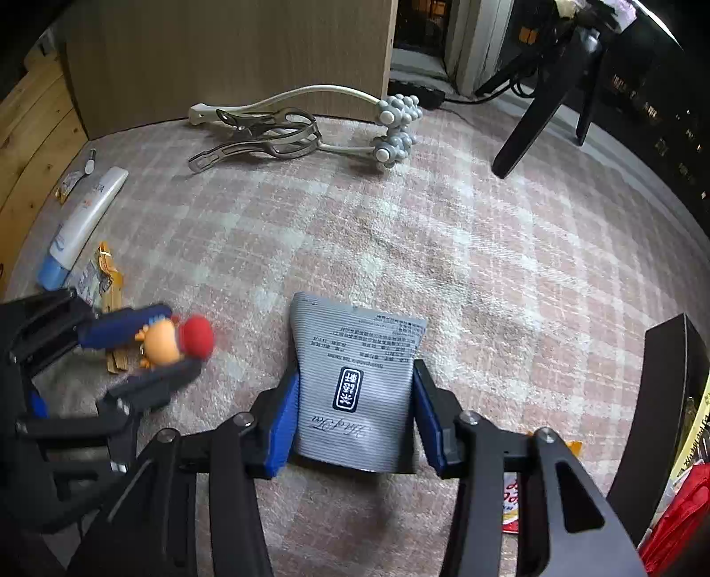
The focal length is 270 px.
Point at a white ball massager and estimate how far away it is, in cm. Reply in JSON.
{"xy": [389, 128], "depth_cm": 14.6}
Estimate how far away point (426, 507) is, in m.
0.099
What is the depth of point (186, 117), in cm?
21.8
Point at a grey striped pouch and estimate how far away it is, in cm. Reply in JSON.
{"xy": [355, 381], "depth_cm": 10.4}
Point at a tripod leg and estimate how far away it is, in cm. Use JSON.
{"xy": [533, 115], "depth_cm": 13.3}
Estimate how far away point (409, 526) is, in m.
0.095
